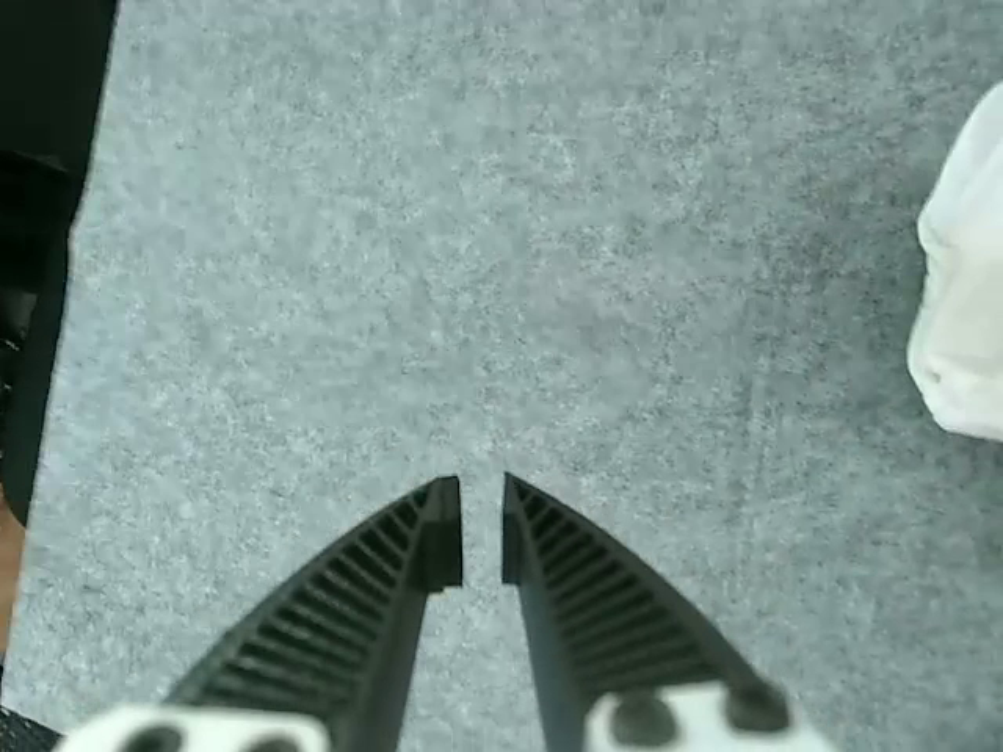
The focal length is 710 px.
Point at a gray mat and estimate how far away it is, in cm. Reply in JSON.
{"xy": [470, 235], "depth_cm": 32.4}
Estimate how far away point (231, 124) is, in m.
0.375
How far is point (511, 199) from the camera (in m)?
0.319
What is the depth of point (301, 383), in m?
0.349
